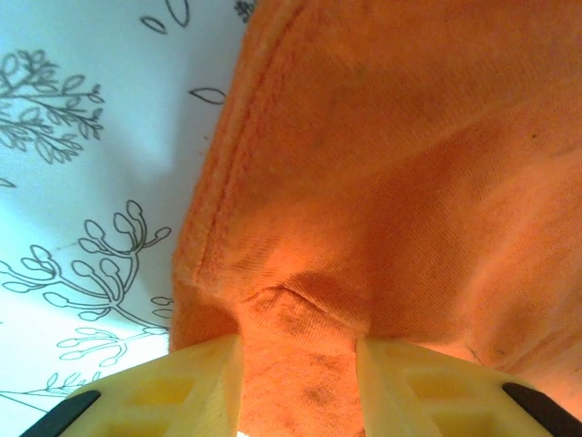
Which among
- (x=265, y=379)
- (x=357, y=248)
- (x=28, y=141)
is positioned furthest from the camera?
(x=265, y=379)

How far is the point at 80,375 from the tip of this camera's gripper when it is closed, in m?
0.061

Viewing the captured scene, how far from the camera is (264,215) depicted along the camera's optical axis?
0.070 metres

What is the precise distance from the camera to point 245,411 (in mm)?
109

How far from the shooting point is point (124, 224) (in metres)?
0.071

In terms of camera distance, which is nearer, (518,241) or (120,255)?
(120,255)

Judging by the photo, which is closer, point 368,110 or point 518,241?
point 368,110

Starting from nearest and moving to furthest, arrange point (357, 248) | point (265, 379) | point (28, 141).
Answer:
point (28, 141), point (357, 248), point (265, 379)

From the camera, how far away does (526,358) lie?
0.140 m

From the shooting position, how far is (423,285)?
90mm

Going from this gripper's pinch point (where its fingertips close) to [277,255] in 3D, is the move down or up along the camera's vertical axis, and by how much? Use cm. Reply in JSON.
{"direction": "up", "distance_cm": 2.7}

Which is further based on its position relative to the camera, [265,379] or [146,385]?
[265,379]

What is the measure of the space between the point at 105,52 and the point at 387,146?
51mm

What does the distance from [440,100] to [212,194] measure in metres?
0.047

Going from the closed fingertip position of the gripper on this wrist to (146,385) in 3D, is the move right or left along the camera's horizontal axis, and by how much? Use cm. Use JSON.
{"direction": "left", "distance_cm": 3.1}

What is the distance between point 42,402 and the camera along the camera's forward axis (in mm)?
99

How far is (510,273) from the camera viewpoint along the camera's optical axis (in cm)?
10.8

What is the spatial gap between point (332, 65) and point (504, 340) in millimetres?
119

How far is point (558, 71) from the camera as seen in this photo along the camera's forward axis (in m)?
0.069

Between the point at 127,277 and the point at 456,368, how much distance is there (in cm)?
7.2

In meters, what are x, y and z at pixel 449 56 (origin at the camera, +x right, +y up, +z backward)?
(0.028, 0.029, -0.063)

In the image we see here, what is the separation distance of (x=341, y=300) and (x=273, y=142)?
0.045 m

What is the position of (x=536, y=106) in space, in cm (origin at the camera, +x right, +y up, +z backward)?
(5.1, 2.4, -7.3)

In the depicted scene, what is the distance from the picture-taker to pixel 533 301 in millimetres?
119

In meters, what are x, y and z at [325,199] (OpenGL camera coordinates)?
(0.006, 0.004, -0.074)

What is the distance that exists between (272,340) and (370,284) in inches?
1.16

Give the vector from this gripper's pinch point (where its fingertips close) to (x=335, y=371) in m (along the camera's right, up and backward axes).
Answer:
(0.011, -0.012, -0.014)
